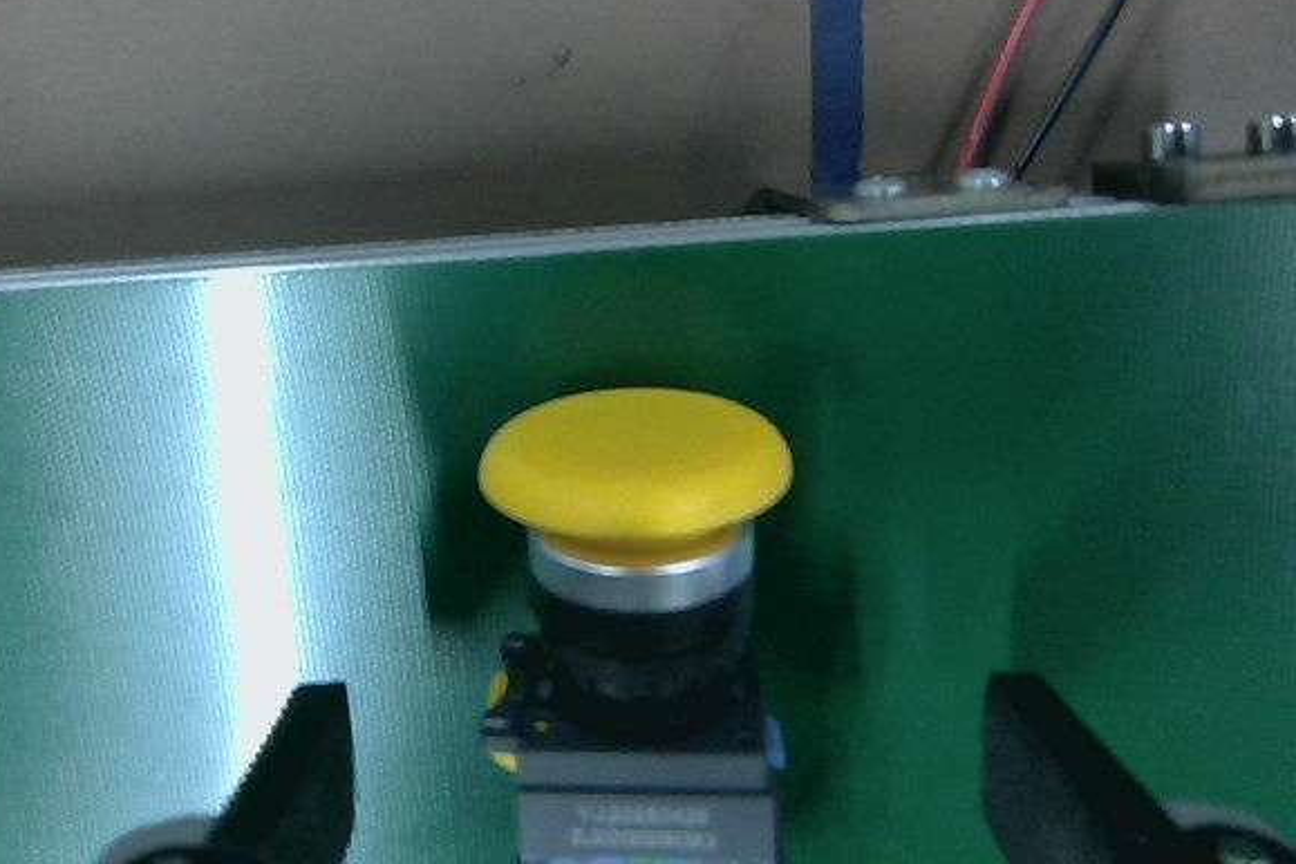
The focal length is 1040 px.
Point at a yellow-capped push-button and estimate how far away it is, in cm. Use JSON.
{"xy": [641, 477], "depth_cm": 12.9}
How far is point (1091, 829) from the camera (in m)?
0.11
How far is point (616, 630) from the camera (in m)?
0.13
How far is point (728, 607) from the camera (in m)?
0.14
